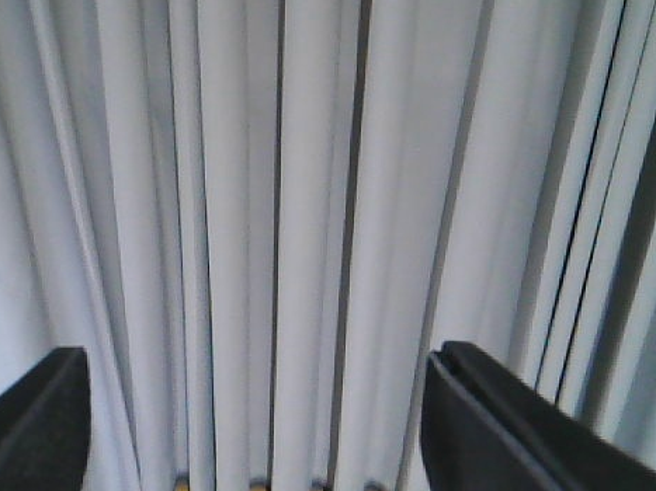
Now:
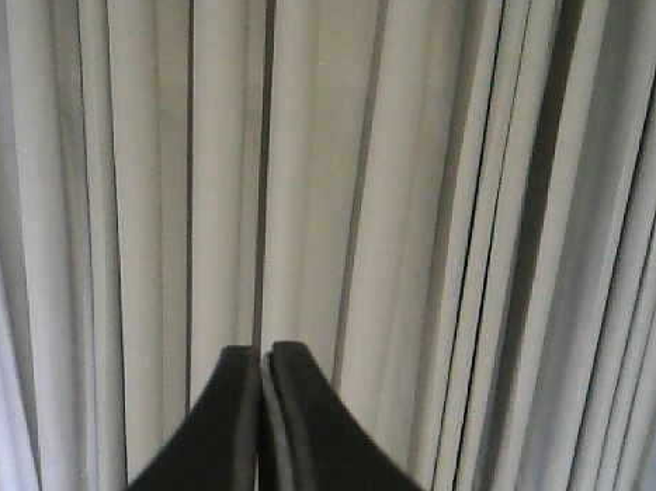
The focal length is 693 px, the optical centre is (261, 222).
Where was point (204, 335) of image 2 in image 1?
[290, 327]
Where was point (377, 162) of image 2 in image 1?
[474, 164]
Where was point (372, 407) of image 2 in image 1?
hidden
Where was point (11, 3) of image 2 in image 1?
[103, 11]
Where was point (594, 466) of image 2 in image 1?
out of view
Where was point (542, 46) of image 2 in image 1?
out of view
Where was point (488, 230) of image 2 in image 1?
[592, 235]
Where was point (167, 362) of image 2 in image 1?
[254, 349]
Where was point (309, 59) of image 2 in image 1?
[405, 60]
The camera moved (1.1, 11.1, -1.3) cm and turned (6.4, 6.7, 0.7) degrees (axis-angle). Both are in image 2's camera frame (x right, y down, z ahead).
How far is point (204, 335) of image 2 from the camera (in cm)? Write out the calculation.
In image 1: (290, 327)
Lens distortion: small
Without the rotation = (290, 327) rotated by (-6.4, -6.7, -0.7) degrees = (210, 408)
Shift in y = 408 − 335 = 73 px
Pixels from centre = 408 − 222 = 186 px
Depth = (focal length × move down − pixels from centre × move ahead) / shift = (693 × 11.1 − 186 × (-1.3)) / 73 = (7692.3 − (-241.8)) / 73 = 7934.1 / 73 = 108.7 cm
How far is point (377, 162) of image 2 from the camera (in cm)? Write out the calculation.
In image 1: (474, 164)
Lens distortion: small
Without the rotation = (474, 164) rotated by (-6.4, -6.7, -0.7) degrees = (387, 240)
Shift in y = 240 − 162 = 78 px
Pixels from centre = 240 − 222 = 18 px
Depth = (focal length × move down − pixels from centre × move ahead) / shift = (693 × 11.1 − 18 × (-1.3)) / 78 = (7692.3 − (-23.4)) / 78 = 7715.7 / 78 = 98.9 cm
